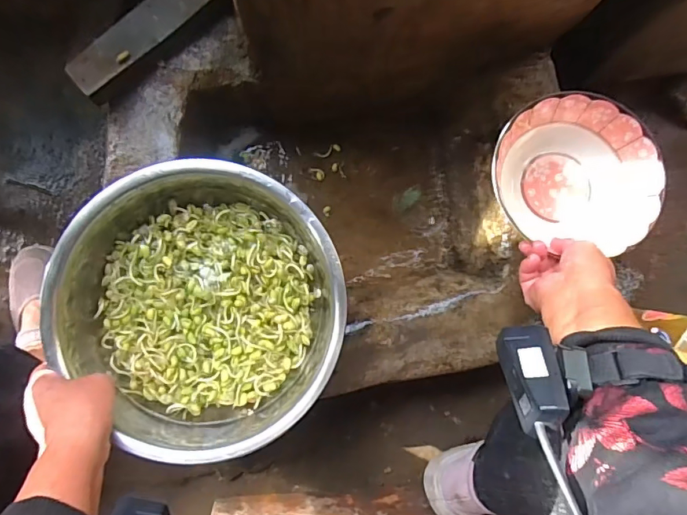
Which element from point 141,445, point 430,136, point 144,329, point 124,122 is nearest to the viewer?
point 141,445

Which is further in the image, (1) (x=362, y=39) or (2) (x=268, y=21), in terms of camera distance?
(1) (x=362, y=39)

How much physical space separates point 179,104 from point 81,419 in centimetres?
35.0

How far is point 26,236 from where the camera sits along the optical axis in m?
0.61

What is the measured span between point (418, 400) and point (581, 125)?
0.40 m

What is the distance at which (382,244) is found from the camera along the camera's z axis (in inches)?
25.04

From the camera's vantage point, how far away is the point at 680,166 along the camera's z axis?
658 mm

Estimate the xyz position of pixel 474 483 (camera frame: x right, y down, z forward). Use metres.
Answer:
(0.149, 0.259, 0.530)

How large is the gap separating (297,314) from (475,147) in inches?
12.14

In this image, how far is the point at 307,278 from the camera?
18.04 inches

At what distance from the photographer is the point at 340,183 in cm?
63.8

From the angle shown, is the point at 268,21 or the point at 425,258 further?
the point at 425,258

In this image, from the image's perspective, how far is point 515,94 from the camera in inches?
21.11

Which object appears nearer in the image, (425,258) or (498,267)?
(498,267)

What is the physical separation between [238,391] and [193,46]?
1.261ft

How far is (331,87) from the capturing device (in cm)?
52.0

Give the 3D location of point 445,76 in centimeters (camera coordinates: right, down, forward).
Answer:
(11.9, -21.2, 54.5)

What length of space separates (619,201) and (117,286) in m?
0.52

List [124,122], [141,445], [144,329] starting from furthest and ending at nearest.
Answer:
[124,122] > [144,329] > [141,445]

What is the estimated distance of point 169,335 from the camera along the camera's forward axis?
437mm

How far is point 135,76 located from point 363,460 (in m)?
0.57

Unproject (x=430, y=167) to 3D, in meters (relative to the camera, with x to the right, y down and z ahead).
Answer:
(0.119, -0.124, 0.643)

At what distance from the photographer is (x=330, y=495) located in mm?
607
